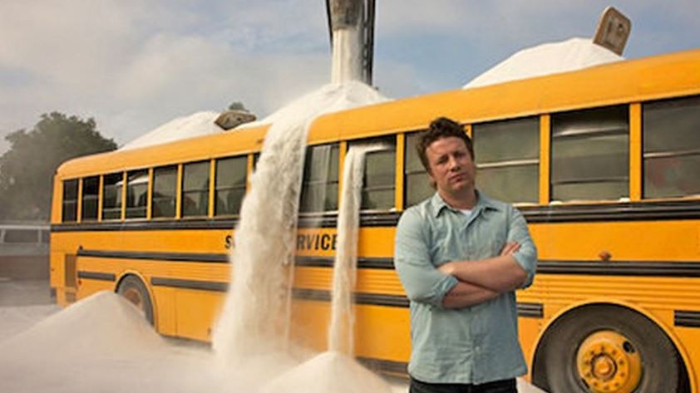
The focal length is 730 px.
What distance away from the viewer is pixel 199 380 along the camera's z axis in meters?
5.84

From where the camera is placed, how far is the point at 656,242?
14.4 ft

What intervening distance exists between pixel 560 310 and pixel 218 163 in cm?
397

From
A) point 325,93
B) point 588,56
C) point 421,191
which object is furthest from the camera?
point 325,93

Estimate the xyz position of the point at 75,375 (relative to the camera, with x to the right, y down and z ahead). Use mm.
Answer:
(-2166, 1409, 5766)

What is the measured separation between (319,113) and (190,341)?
10.2 ft

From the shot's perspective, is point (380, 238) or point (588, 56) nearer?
point (380, 238)

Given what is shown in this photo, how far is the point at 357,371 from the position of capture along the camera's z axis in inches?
194

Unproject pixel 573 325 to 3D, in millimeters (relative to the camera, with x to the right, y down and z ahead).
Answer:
(1442, 833, 4727)

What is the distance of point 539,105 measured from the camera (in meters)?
4.96

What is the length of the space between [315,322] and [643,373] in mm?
2824

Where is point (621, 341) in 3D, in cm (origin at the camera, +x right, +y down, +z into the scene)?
(166, 88, 446)

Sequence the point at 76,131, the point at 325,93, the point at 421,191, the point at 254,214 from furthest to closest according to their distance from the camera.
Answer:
the point at 76,131, the point at 325,93, the point at 254,214, the point at 421,191

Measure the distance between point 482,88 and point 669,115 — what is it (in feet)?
4.72

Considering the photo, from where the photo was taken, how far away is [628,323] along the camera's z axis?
4461 mm

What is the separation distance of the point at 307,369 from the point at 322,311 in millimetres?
1345

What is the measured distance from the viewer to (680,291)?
14.0ft

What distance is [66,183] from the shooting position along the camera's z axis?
10.0 meters

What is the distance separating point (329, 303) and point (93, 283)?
4419mm

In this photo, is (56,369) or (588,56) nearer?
(56,369)

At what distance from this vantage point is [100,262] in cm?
920

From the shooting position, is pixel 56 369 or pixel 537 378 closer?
pixel 537 378

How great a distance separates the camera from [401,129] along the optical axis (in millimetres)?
5777
